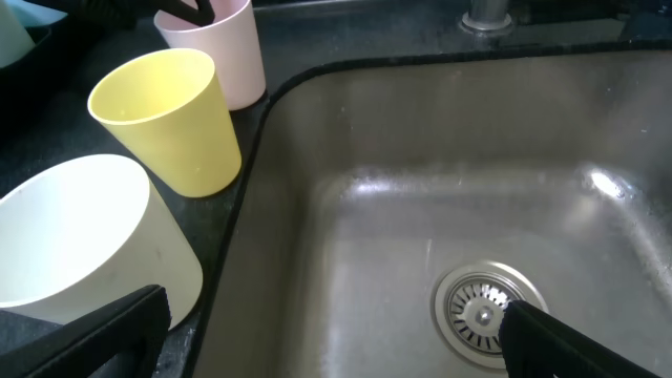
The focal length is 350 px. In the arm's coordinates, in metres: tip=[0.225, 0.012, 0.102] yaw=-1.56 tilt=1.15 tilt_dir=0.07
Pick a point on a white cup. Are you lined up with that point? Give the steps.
White cup: pixel (95, 243)
Spot straight below the gripper: below the image
Gap right in the image ≈ -0.102 m
Gap up in the image ≈ 0.030 m
Image right, in the arm's axes = (cos(yaw), sin(yaw)) = (cos(-1.56), sin(-1.56)) = (0.011, -1.000)
Image up, in the arm's axes = (-sin(yaw), cos(yaw)) = (1.000, 0.011)
Move = gap right * image right + gap up * image up = -0.102 * (0.011, -1.000) + 0.030 * (1.000, 0.011) = (0.029, 0.102) m
Target = tip + move = (0.225, 0.012) + (0.029, 0.102) = (0.254, 0.114) m
Length of the move = sqrt(0.029^2 + 0.102^2) = 0.106 m
Lined up (within 0.02 m)? 0.106 >= 0.02, so no
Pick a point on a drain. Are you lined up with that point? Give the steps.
Drain: pixel (477, 290)
Spot straight below the gripper: below the image
Gap right in the image ≈ 0.119 m
Gap up in the image ≈ 0.115 m
Image right, in the arm's axes = (cos(yaw), sin(yaw)) = (cos(-1.56), sin(-1.56)) = (0.011, -1.000)
Image up, in the arm's axes = (-sin(yaw), cos(yaw)) = (1.000, 0.011)
Move = gap right * image right + gap up * image up = 0.119 * (0.011, -1.000) + 0.115 * (1.000, 0.011) = (0.116, -0.118) m
Target = tip + move = (0.225, 0.012) + (0.116, -0.118) = (0.341, -0.106) m
Length of the move = sqrt(0.116^2 + (-0.118)^2) = 0.165 m
Lined up (within 0.02 m)? 0.165 >= 0.02, so no
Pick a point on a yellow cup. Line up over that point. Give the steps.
Yellow cup: pixel (158, 103)
Spot straight below the gripper: below the image
Gap right in the image ≈ -0.137 m
Gap up in the image ≈ 0.159 m
Image right, in the arm's axes = (cos(yaw), sin(yaw)) = (cos(-1.56), sin(-1.56)) = (0.011, -1.000)
Image up, in the arm's axes = (-sin(yaw), cos(yaw)) = (1.000, 0.011)
Move = gap right * image right + gap up * image up = -0.137 * (0.011, -1.000) + 0.159 * (1.000, 0.011) = (0.157, 0.139) m
Target = tip + move = (0.225, 0.012) + (0.157, 0.139) = (0.382, 0.151) m
Length of the move = sqrt(0.157^2 + 0.139^2) = 0.210 m
Lined up before moving (within 0.02 m)? 0.210 >= 0.02, so no
